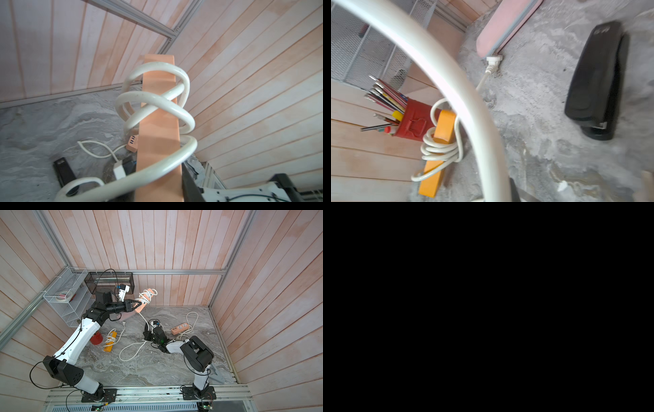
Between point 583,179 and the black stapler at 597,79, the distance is 8.9 centimetres.
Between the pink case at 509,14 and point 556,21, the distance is 9.8 centimetres.
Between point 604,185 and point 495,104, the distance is 20.2 centimetres.
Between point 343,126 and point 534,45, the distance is 56.8 centimetres.
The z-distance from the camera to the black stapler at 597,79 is 13.3 centimetres.
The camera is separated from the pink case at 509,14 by 30.3 centimetres.
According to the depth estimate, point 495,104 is 30.3 centimetres from the camera.
